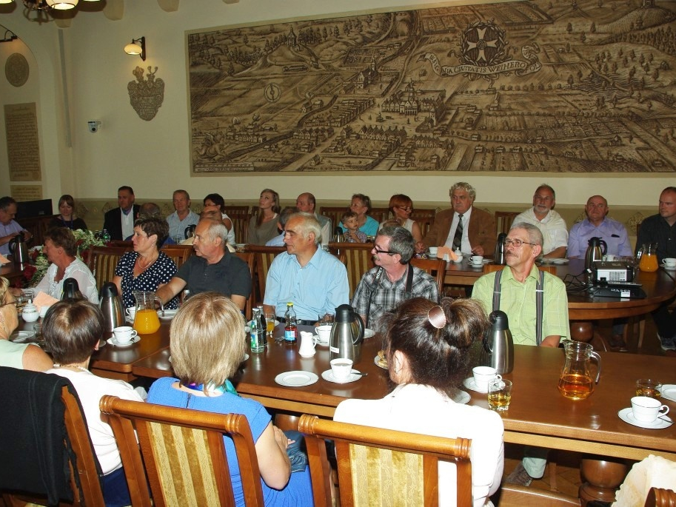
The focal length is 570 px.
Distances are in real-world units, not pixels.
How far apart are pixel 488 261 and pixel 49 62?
21.5 ft

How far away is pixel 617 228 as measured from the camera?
479 cm

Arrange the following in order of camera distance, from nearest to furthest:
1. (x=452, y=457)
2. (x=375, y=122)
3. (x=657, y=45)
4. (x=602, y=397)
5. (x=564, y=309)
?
(x=452, y=457) → (x=602, y=397) → (x=564, y=309) → (x=657, y=45) → (x=375, y=122)

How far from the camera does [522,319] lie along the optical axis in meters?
2.69

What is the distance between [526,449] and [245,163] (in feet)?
17.4

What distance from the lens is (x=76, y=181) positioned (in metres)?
8.01

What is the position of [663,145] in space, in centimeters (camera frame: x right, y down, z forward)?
(305, -102, 533)

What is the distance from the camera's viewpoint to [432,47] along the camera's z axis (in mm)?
5957

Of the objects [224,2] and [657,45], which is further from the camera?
[224,2]

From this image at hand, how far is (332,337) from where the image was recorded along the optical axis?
224 centimetres

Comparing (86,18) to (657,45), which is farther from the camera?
(86,18)

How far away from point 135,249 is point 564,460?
2696 millimetres

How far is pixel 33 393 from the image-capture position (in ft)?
5.02

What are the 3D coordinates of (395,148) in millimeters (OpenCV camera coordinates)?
(638, -1162, 6255)

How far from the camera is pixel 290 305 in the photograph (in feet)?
8.59

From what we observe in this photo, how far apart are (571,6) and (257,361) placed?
4964 mm

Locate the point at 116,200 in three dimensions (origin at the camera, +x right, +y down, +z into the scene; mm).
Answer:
(-3044, -733, 7756)

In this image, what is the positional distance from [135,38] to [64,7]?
8.72 ft

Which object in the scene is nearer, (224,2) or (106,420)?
(106,420)

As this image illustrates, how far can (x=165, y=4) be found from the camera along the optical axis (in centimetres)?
696

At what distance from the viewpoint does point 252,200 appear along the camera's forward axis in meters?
7.00

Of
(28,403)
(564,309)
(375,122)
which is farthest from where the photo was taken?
(375,122)

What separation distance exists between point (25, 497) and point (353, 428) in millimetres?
1195
